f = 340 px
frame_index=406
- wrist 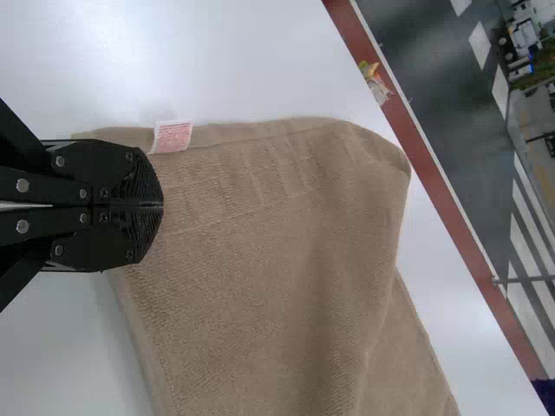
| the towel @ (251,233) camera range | 0.26 m |
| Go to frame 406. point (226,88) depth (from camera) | 0.28 m |
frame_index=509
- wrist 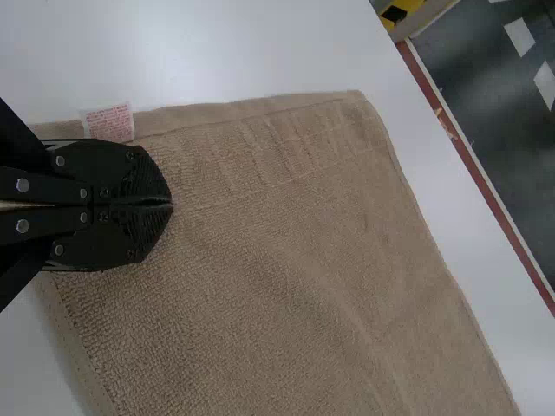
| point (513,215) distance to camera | 2.59 m |
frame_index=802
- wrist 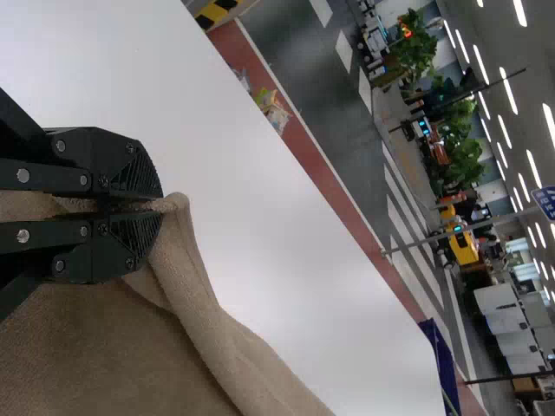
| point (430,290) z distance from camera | 5.33 m |
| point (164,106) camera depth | 0.41 m |
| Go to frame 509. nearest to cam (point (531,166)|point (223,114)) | Point (223,114) |
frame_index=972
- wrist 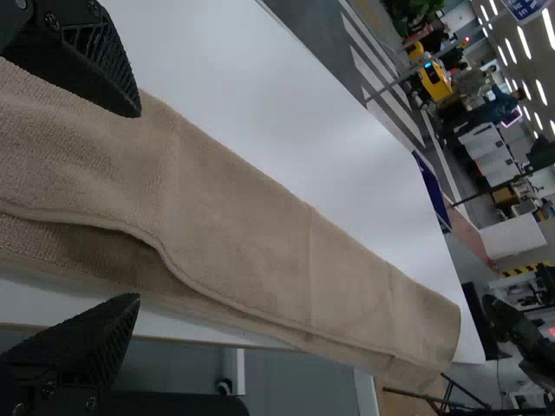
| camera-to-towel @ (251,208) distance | 0.36 m |
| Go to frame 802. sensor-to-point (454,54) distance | 8.89 m |
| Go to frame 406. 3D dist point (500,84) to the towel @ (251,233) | 7.68 m |
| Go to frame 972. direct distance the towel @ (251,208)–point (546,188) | 8.88 m |
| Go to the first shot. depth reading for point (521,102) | 6.84 m |
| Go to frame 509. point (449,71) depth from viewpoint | 2.69 m |
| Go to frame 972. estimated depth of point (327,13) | 4.69 m |
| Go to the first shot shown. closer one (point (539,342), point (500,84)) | Point (539,342) |
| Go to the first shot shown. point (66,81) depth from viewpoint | 0.20 m |
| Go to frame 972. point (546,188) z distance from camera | 7.13 m |
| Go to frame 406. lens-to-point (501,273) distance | 3.40 m |
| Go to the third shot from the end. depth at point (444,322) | 0.31 m |
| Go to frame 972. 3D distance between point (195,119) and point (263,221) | 0.13 m |
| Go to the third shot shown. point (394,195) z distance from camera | 5.64 m |
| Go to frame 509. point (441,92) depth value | 2.50 m |
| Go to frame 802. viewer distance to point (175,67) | 0.46 m |
